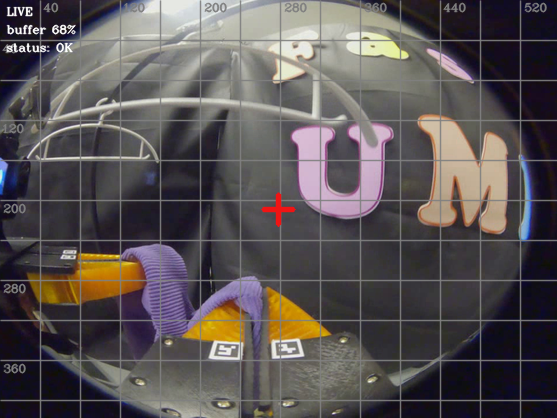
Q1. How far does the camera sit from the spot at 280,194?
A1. 58.7 cm.

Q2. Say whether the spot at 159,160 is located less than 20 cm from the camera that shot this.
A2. No.

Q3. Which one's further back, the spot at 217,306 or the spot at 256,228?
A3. The spot at 256,228.

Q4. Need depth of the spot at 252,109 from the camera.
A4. 12.1 cm.

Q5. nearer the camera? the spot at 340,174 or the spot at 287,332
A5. The spot at 287,332.

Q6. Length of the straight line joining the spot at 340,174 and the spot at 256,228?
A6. 34.4 cm.

